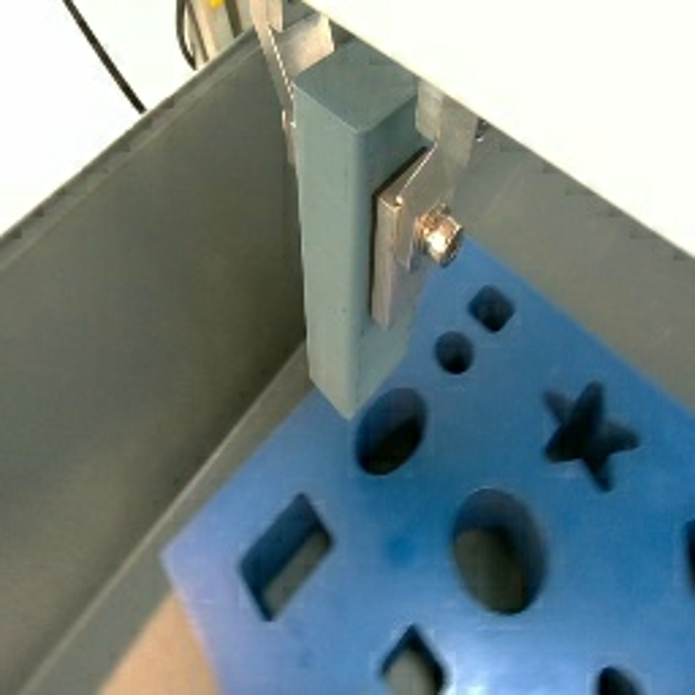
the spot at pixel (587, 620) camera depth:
17.5 cm
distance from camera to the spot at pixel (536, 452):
20.9 cm
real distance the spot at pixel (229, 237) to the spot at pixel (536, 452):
19.5 cm
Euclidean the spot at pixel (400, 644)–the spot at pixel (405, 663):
1.8 cm
